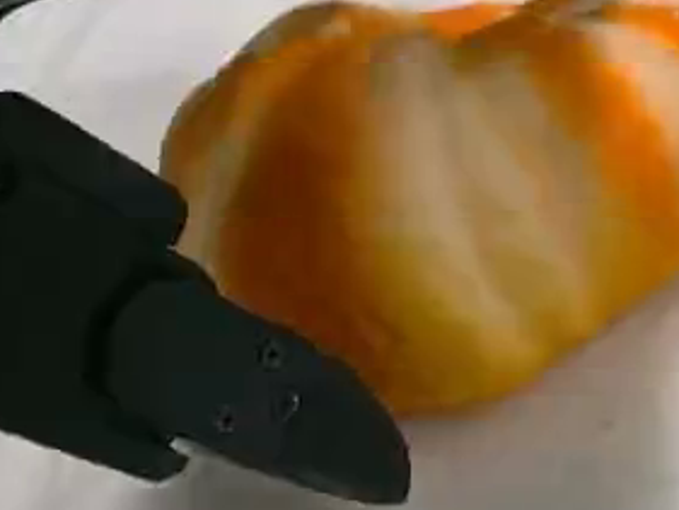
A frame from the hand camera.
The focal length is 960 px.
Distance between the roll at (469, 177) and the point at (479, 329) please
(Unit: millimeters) 23
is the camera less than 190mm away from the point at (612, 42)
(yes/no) Yes
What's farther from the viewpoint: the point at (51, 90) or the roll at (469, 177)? point at (51, 90)
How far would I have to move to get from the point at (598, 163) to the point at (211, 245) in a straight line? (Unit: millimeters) 63
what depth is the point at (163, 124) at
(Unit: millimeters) 254
